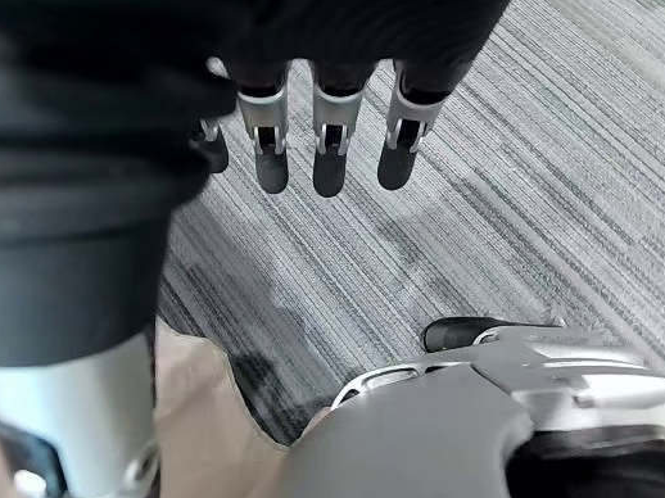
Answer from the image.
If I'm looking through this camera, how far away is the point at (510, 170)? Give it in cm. Somewhere near 60.0 centimeters.
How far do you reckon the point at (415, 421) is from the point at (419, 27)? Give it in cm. Best guess: 13.9 centimeters.
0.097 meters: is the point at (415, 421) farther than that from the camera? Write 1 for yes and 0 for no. 1
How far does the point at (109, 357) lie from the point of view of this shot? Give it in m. 0.061 meters.
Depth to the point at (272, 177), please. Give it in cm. It's 18.7 centimeters away.
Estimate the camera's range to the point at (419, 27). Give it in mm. It's about 75 millimeters away.
